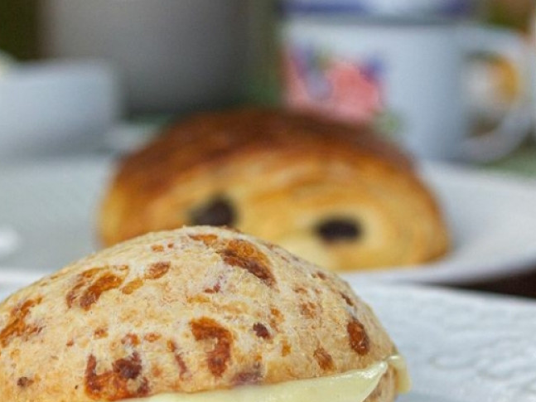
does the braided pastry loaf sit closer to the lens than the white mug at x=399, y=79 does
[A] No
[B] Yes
[B] Yes
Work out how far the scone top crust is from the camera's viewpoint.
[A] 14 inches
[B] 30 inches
[A] 14 inches
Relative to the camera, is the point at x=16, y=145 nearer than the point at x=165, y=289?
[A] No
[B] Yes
[A] No
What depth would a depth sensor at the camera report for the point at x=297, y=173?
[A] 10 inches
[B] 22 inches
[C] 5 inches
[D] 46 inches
[B] 22 inches
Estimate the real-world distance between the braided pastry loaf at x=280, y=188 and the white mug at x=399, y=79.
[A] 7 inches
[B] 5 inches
[A] 7 inches
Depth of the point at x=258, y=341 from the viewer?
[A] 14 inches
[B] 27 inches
[A] 14 inches
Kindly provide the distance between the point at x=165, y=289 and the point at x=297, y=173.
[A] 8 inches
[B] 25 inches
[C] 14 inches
[A] 8 inches
